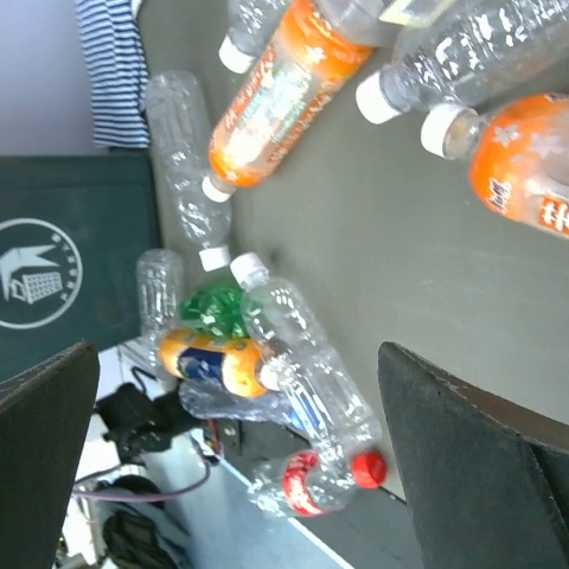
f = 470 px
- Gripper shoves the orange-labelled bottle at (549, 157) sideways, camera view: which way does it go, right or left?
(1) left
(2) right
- 2
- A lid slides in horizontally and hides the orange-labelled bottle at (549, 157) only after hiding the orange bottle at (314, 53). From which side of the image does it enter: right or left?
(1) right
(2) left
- 2
